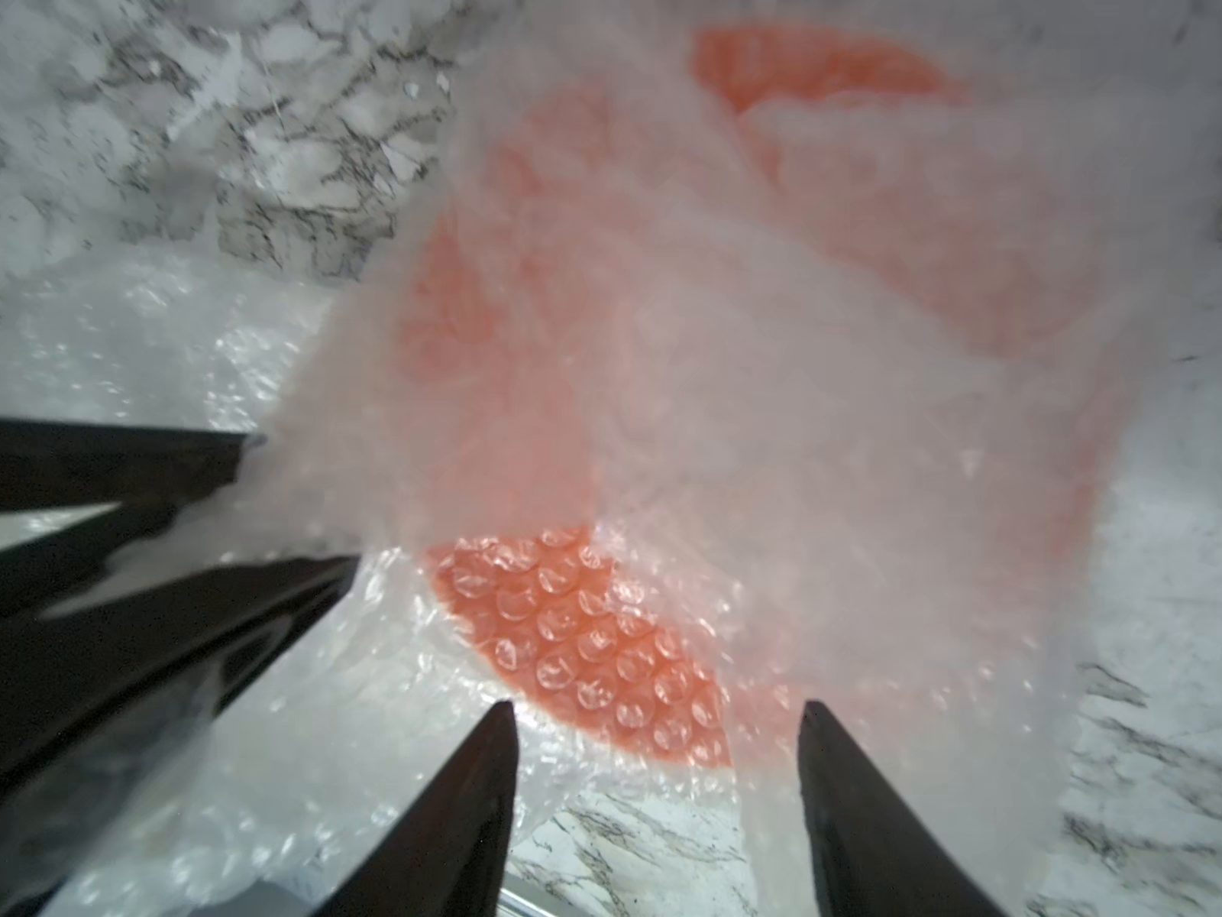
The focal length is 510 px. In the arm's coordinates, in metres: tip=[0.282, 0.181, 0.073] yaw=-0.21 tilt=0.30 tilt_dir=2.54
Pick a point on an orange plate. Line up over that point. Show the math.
Orange plate: pixel (580, 644)
Spot straight below the gripper: (727, 539)
Offset right in the picture ~ -0.040 m
Offset up in the picture ~ -0.028 m
Picture right, in the arm's axes = (cos(yaw), sin(yaw)) = (cos(-0.21), sin(-0.21)) = (0.978, -0.208)
Picture up, in the arm's axes = (-sin(yaw), cos(yaw)) = (0.208, 0.978)
Move = offset right * picture right + offset up * picture up = -0.040 * (0.978, -0.208) + (-0.028) * (0.208, 0.978) = (-0.045, -0.019) m
Goal = tip + move = (0.282, 0.181) + (-0.045, -0.019) = (0.237, 0.162) m
Length of the move = sqrt((-0.045)**2 + (-0.019)**2) = 0.049 m
Lined up already (within 0.02 m)? 0.049 >= 0.02, so no
